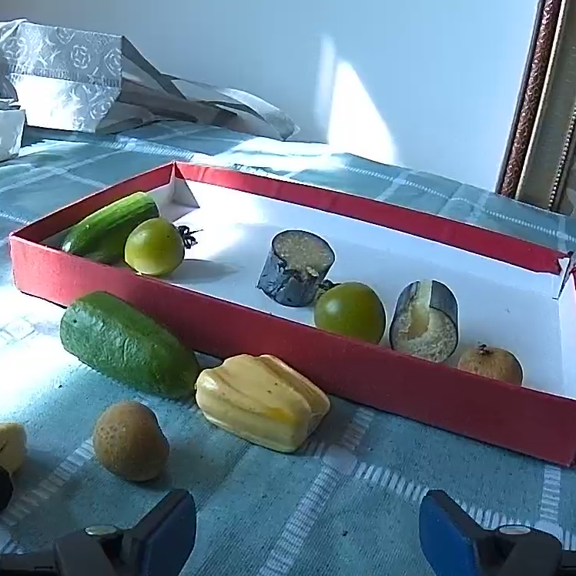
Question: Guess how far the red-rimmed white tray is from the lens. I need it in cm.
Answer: 36.2 cm.

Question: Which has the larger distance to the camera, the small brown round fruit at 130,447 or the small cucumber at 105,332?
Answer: The small cucumber.

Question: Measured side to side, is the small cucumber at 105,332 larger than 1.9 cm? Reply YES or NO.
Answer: YES.

